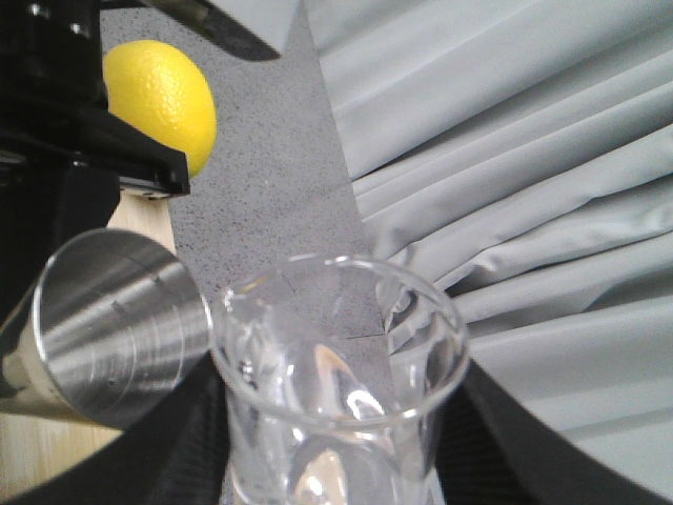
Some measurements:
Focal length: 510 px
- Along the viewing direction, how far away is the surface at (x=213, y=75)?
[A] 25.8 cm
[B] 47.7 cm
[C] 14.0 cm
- B
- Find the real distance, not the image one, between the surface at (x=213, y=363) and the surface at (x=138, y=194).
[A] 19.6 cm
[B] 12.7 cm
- B
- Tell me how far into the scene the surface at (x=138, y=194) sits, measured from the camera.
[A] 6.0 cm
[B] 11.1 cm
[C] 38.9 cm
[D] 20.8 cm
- D
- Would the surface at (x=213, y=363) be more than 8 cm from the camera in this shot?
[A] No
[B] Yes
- B
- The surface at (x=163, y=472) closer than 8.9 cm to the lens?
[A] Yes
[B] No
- A
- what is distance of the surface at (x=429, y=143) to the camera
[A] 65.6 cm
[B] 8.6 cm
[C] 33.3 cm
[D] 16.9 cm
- A
